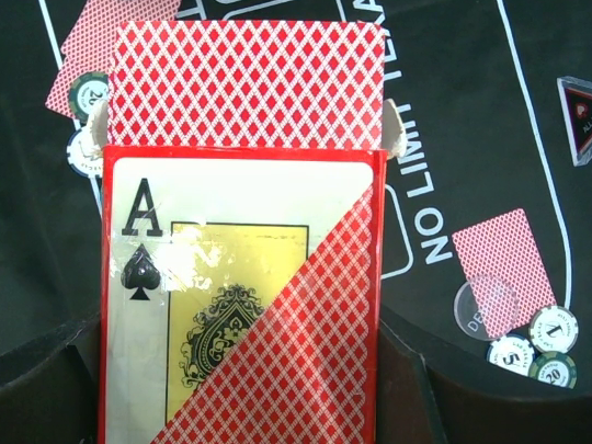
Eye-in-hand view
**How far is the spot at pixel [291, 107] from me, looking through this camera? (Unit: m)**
0.109

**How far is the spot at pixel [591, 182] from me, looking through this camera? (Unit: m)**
0.406

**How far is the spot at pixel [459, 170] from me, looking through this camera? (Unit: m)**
0.388

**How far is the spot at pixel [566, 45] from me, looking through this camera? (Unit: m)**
0.406

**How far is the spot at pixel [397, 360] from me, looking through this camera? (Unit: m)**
0.096

